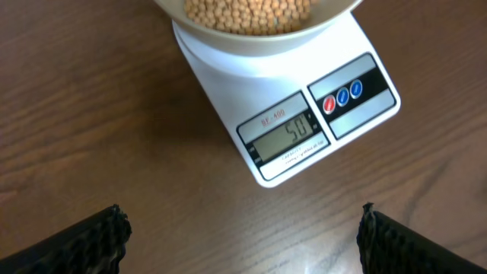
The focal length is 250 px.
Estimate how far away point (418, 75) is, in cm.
24.2
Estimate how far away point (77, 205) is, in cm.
22.4
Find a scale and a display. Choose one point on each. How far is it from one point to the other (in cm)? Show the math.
Scale: at (300, 99), depth ~ 21.6 cm
Display: at (294, 129), depth ~ 21.5 cm
Gap across the image ~ 2.7 cm
Depth gap = 21.6 - 21.5 = 0.1 cm
Total distance = sqrt(gap across the image**2 + depth gap**2) = sqrt(2.7**2 + 0.1**2) = 2.7 cm
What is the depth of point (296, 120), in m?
0.21
